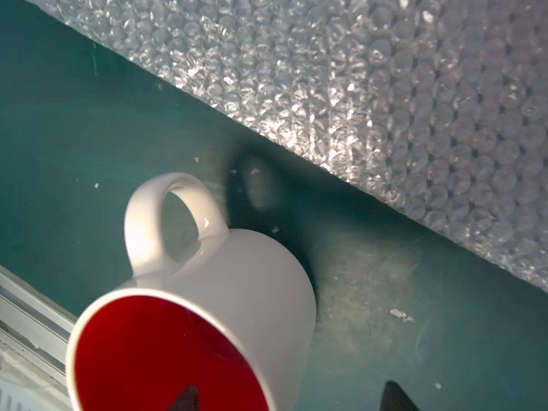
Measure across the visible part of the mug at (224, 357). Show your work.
Real span ≈ 7.9 cm
Endpoints: (95, 301), (298, 389)
Span in pixels = √((298 − 95)² + (389 − 301)²) = 221 px
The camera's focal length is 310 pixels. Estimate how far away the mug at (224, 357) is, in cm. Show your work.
Distance = focal length × real span ÷ span in pixels = 310 × 7.9 ÷ 221 = 11.1 cm
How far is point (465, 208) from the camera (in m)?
0.141
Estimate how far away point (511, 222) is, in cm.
13.9
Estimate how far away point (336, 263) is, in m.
0.166
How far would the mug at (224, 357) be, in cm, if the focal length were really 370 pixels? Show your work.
Distance = focal length × real span ÷ span in pixels = 370 × 7.9 ÷ 221 = 13.2 cm
